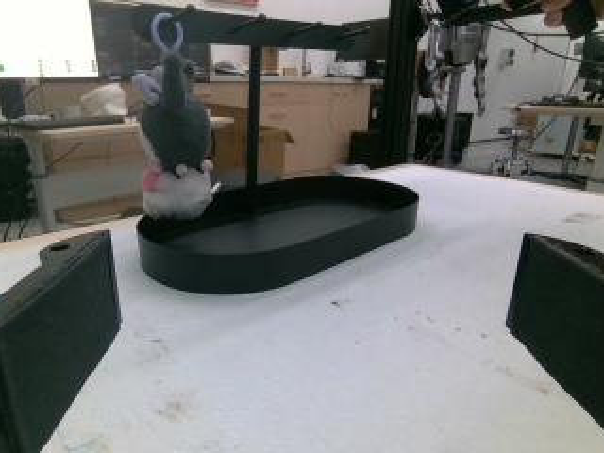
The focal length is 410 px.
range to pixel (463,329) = 0.24 meters
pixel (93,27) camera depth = 1.53 meters
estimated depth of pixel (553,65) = 3.89 meters
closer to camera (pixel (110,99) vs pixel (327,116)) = Pixel (110,99)
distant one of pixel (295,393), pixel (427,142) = Pixel (427,142)
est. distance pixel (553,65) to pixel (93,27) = 3.97 meters
